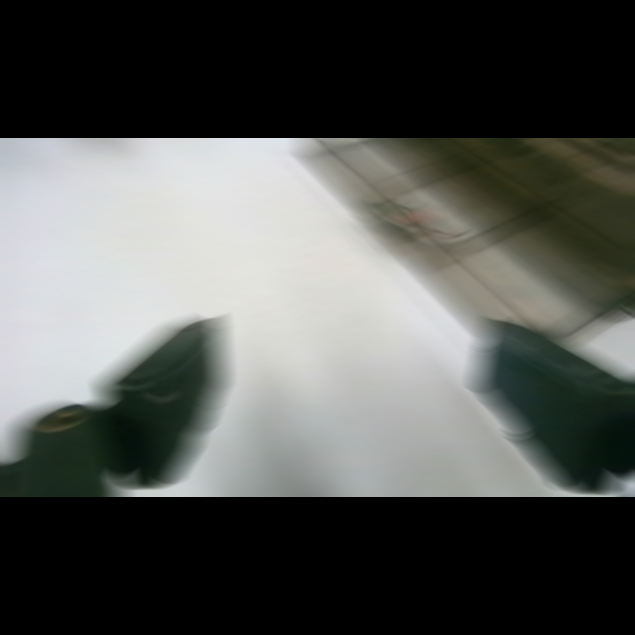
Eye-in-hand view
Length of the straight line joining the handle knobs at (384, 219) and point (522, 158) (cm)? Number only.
8.8

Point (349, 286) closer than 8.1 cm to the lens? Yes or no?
No.

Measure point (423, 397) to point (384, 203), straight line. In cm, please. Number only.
11.8

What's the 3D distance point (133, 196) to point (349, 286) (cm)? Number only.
16.7

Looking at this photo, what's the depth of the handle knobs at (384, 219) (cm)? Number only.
20.0

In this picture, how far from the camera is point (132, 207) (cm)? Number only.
22.0

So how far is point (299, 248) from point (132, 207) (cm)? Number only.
11.9

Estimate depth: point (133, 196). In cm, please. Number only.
22.7

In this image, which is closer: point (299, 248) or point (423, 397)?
point (423, 397)

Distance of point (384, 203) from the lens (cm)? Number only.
20.0

